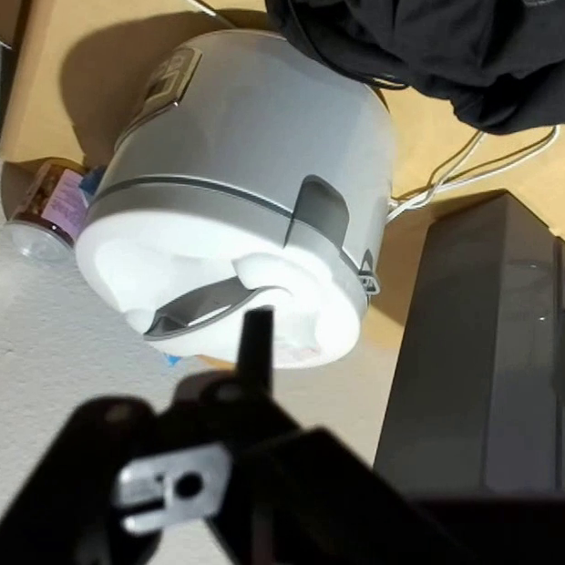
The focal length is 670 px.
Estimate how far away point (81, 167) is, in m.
0.89
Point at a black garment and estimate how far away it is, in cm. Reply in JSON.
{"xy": [522, 27], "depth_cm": 37.5}
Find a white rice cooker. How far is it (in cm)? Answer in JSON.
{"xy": [238, 210], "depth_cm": 49.3}
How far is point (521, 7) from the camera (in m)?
0.37
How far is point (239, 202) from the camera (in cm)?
49.5
